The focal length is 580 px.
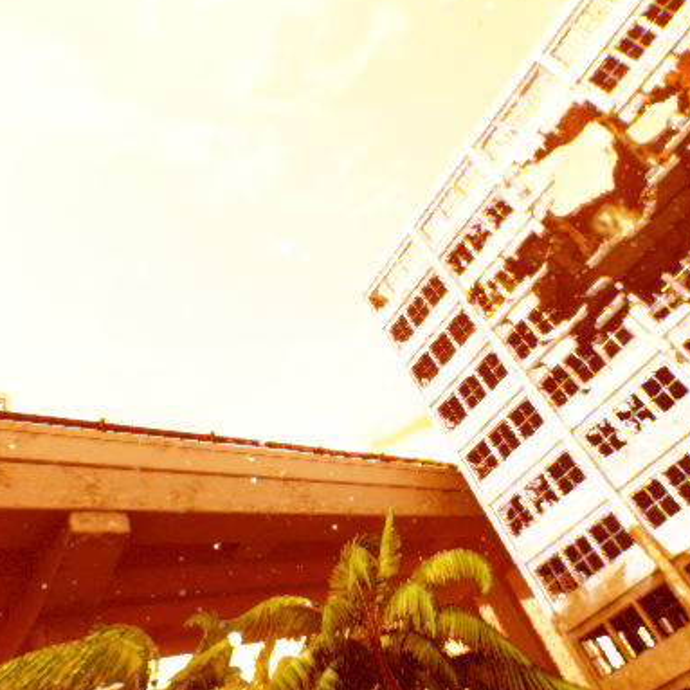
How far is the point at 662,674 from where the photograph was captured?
17556mm

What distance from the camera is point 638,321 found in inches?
840

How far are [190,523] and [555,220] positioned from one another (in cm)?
2376

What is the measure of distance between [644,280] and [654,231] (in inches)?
145

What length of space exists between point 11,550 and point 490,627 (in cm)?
1532

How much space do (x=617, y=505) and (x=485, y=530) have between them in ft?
40.4

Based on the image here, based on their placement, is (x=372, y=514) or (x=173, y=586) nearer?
(x=173, y=586)

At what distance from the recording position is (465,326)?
30571 millimetres

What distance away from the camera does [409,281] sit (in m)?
31.6

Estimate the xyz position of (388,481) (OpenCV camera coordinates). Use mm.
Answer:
(2158, 6591, 26652)

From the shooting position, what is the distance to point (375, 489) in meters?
25.9

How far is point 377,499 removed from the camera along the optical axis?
25525mm

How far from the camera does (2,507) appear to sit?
16.3 metres

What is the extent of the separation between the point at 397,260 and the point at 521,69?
36.3ft

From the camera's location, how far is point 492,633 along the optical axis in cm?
1328

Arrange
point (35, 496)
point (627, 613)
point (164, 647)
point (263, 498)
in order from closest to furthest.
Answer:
point (35, 496) → point (263, 498) → point (627, 613) → point (164, 647)

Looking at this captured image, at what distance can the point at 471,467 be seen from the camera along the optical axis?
25785 mm

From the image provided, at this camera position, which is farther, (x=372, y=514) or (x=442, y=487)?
(x=442, y=487)

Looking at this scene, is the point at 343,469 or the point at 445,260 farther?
the point at 445,260

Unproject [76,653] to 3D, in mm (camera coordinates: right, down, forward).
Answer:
(-4204, 4921, 9075)

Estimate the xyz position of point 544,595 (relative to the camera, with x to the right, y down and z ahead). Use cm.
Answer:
(809, 1010, 2155)

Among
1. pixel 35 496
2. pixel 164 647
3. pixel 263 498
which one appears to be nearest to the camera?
pixel 35 496

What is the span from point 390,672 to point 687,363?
577 inches
